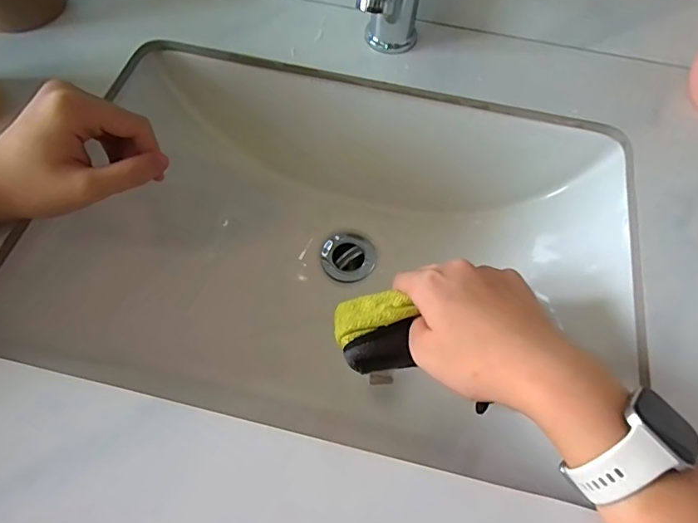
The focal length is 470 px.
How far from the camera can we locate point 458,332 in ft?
0.92

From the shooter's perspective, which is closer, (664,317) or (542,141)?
(664,317)

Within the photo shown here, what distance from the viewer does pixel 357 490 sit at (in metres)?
0.26

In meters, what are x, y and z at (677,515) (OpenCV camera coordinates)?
(0.149, 0.115, 0.212)

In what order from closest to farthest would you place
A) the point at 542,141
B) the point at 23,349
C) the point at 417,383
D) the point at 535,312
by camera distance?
the point at 535,312
the point at 23,349
the point at 417,383
the point at 542,141

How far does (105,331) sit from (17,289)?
6.7 cm

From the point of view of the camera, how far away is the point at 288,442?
0.27m

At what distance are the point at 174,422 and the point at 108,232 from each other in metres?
0.16

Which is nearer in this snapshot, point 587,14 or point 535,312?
point 535,312

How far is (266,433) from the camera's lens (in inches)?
10.81

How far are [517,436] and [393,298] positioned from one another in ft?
0.51

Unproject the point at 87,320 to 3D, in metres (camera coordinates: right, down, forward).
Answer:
(-0.197, 0.044, 0.351)

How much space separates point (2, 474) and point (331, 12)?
1.426 ft

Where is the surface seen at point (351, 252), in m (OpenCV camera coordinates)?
(0.003, -0.009, 0.494)

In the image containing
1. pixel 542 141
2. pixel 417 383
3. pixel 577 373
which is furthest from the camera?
pixel 542 141

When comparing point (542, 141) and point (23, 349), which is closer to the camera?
point (23, 349)

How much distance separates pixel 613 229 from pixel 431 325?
196mm

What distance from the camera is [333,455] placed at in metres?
0.27

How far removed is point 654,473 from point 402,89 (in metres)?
0.34

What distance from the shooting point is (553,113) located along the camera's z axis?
16.03 inches

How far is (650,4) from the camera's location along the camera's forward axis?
0.39 m

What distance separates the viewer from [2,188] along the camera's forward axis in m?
0.31

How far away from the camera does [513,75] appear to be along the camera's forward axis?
0.42m
